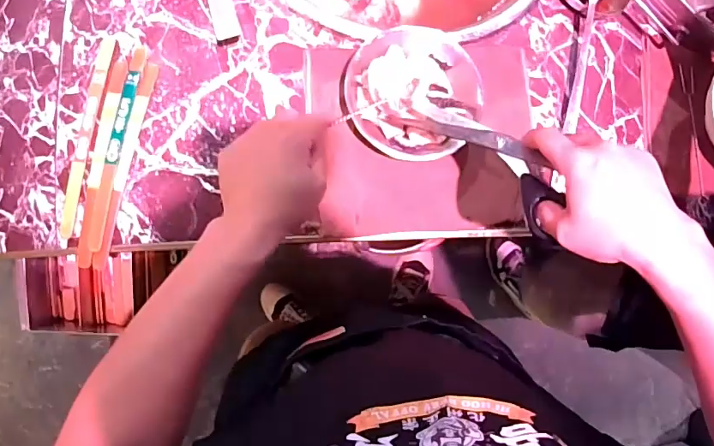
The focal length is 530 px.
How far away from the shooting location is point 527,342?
56.05 inches

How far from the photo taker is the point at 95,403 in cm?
32.2

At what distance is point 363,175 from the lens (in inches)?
23.75

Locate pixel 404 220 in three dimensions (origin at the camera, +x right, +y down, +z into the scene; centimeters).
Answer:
(5.5, -0.3, 60.6)

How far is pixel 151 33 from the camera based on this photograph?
59.1 centimetres

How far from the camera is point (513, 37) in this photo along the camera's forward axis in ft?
2.065

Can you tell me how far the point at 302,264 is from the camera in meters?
1.393

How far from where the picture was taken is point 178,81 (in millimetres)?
594

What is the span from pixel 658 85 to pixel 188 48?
0.632m

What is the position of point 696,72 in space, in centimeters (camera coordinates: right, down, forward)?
(50.5, -23.4, 64.4)

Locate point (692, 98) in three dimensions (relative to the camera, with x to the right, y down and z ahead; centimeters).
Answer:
(49.4, -19.4, 64.8)

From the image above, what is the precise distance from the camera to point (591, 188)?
342mm

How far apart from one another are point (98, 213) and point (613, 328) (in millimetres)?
721

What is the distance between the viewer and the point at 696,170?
64.8 cm

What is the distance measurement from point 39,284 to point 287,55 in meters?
0.515
